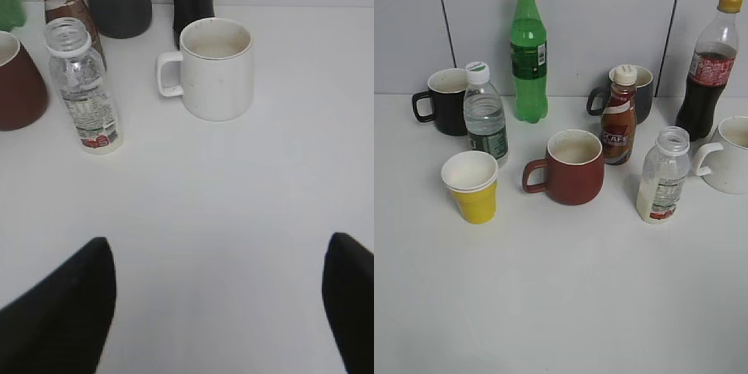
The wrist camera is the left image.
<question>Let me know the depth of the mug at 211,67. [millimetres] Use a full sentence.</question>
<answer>From where the picture was taken, the mug at 211,67 is about 427 millimetres away.</answer>
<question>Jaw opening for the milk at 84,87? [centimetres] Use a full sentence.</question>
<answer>A grasp on the milk at 84,87 requires a jaw opening of about 4.3 centimetres.</answer>
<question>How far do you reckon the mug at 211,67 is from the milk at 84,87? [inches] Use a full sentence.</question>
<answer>The distance of the mug at 211,67 from the milk at 84,87 is about 5.1 inches.</answer>
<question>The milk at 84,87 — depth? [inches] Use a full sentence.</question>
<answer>From where the picture was taken, the milk at 84,87 is about 15.2 inches away.</answer>
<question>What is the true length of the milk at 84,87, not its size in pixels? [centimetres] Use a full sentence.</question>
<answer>From one end to the other, the milk at 84,87 is roughly 13.6 centimetres.</answer>
